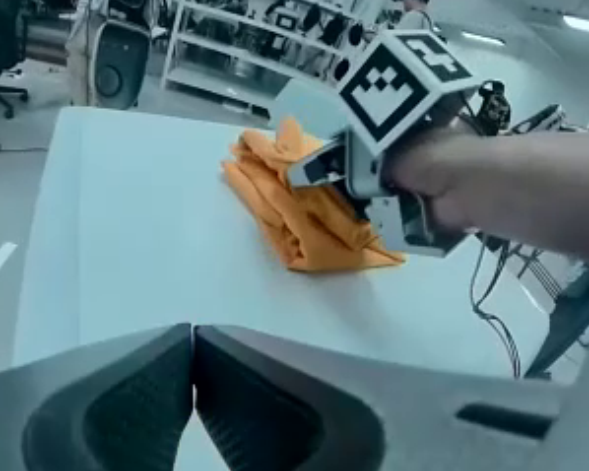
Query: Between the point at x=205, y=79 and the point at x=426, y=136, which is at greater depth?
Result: the point at x=205, y=79
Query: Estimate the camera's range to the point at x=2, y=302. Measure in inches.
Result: 27.6 in
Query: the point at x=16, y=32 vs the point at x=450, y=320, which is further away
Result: the point at x=16, y=32
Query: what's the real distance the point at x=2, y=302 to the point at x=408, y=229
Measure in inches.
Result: 46.5 in
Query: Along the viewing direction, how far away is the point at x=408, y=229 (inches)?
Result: 9.9 in
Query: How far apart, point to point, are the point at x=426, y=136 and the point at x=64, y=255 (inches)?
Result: 11.6 in
